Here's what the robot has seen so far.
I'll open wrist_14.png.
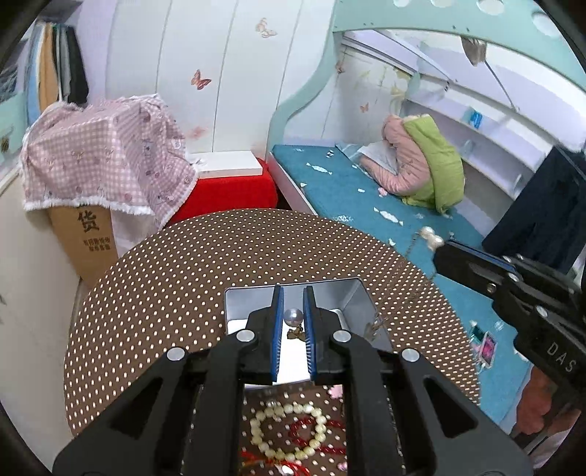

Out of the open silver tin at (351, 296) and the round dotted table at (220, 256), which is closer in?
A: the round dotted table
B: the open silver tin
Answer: B
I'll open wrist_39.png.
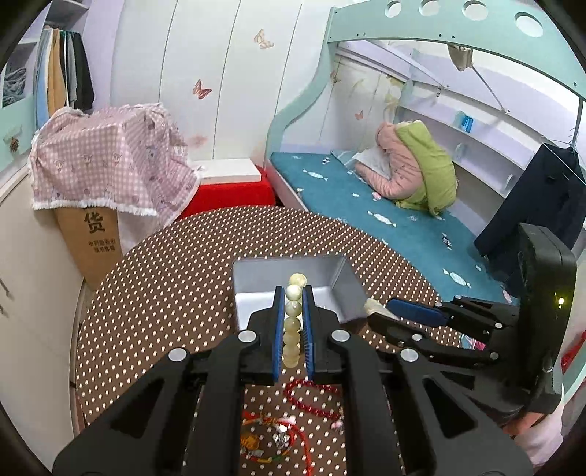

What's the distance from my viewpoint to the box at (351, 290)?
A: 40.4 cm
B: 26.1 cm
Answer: B
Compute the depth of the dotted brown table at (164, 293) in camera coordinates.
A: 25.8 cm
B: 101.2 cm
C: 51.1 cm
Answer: A
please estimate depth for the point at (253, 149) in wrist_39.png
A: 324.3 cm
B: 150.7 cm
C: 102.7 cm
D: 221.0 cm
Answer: B
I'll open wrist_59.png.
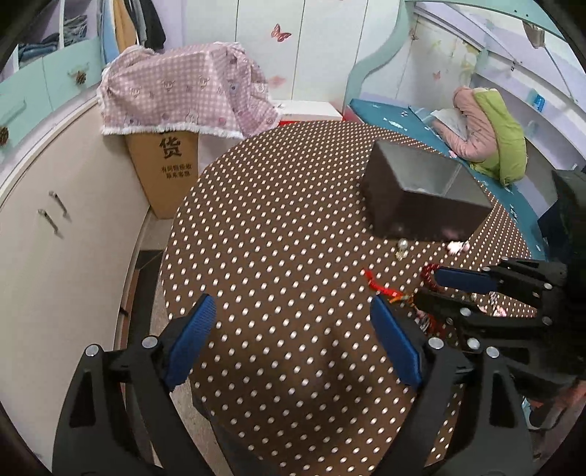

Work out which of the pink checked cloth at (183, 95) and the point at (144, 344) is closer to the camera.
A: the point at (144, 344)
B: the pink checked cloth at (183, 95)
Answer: A
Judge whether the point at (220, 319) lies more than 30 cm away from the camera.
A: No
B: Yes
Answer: A
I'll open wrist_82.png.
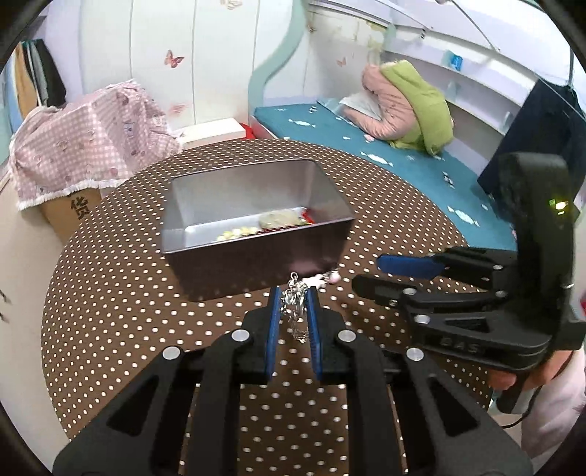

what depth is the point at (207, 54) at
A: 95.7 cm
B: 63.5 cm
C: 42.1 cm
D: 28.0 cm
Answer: A
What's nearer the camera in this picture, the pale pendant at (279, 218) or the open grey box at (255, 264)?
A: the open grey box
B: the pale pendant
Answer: A
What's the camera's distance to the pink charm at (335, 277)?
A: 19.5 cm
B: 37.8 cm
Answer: A
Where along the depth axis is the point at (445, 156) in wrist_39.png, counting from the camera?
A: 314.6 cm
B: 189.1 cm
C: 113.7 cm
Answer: C
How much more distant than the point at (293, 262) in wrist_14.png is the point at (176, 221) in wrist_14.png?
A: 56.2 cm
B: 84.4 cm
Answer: B
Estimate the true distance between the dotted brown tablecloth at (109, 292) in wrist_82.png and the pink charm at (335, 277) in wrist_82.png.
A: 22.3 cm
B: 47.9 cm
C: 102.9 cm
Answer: A
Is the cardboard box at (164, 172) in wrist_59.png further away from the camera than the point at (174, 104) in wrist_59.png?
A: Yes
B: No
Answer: A
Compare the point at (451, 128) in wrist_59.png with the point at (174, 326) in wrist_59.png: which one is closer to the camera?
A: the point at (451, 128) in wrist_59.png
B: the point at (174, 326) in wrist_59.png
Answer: B
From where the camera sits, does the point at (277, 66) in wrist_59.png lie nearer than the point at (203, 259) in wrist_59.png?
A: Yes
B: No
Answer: B
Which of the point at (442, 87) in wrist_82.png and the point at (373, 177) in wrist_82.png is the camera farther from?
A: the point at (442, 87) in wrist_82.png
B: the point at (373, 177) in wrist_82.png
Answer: A
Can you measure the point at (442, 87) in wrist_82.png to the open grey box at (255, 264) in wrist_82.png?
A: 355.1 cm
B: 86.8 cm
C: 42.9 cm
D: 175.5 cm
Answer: D
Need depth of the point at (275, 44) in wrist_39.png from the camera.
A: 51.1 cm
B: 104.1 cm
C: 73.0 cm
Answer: B
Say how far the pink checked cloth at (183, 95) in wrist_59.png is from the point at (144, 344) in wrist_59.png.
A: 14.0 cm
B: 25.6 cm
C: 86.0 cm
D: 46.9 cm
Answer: C
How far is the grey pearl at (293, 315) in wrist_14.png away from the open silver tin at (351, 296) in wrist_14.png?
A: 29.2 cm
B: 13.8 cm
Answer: B
